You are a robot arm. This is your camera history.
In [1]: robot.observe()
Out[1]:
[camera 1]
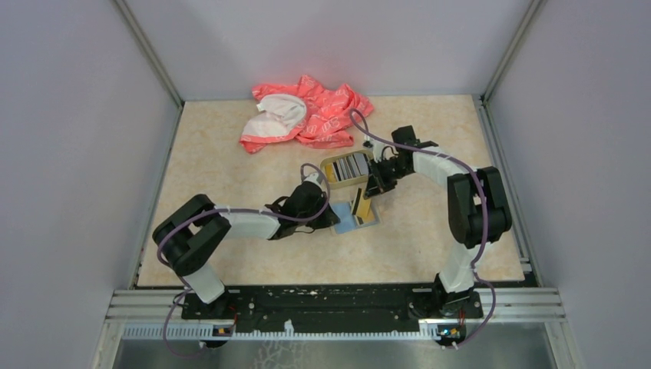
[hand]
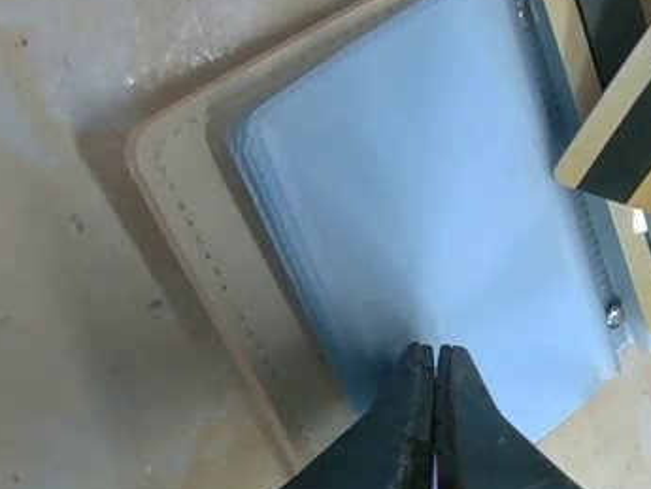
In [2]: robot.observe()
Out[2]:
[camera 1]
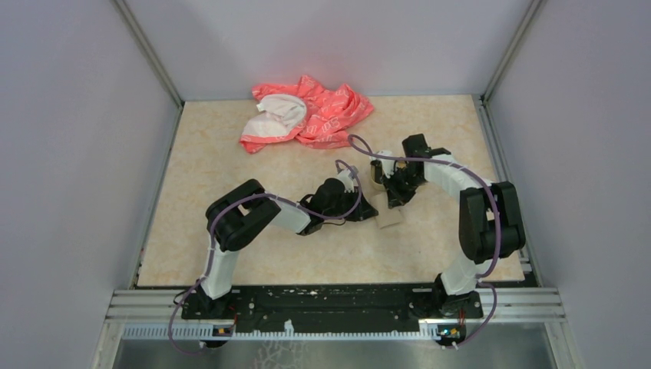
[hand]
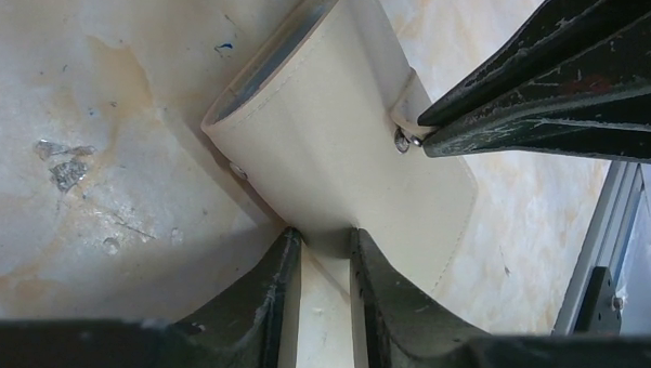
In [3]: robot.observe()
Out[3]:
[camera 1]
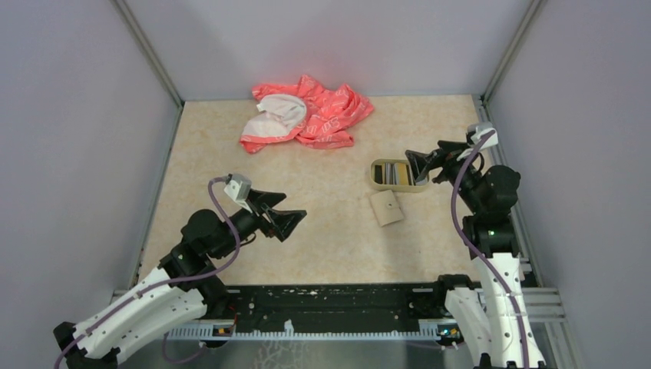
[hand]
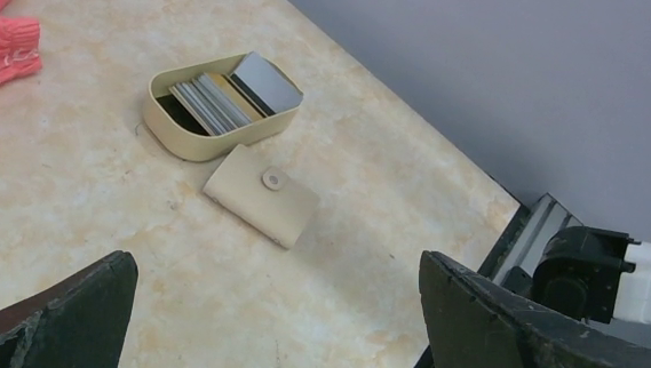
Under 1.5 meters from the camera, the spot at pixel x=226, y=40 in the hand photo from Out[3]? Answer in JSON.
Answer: {"result": true}
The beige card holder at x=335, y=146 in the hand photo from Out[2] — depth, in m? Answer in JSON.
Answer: {"result_m": 0.138}
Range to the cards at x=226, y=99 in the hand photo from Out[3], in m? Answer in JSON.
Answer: {"result_m": 0.537}
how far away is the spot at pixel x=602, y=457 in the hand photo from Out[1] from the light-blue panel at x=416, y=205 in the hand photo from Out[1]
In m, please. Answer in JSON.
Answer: {"result_m": 0.095}
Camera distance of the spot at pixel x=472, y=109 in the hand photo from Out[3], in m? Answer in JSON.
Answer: {"result_m": 0.821}
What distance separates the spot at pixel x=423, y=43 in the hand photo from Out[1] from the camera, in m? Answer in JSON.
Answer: {"result_m": 0.137}
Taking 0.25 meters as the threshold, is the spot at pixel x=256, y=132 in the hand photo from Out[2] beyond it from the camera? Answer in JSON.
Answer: {"result": false}
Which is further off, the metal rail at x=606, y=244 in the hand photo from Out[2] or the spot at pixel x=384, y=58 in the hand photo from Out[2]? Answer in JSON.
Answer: {"result": "metal rail at x=606, y=244 in the hand photo from Out[2]"}
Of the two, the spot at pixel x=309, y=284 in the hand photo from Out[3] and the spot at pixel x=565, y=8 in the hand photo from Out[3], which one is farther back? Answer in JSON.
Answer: {"result": "spot at pixel x=565, y=8 in the hand photo from Out[3]"}
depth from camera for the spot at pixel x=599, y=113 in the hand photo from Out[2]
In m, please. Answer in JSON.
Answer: {"result_m": 0.122}
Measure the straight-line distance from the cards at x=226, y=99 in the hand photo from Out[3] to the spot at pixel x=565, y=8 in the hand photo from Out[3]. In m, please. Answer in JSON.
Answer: {"result_m": 0.482}
